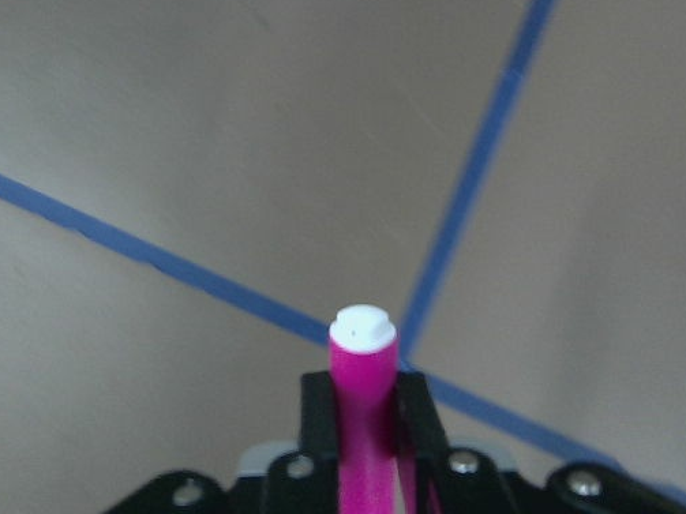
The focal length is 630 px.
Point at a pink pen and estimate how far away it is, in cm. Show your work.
Position in the image: (363, 340)
Edges: (337, 409), (393, 409)
Size in pixels = 393 - 337 = 56 px
Actual size ~ 1.2 cm
Distance from the camera = focal length * actual size / size in pixels = 630 * 1.2 / 56 = 13.5 cm
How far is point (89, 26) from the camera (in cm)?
28.8
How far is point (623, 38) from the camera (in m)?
0.272
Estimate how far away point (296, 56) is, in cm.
28.2
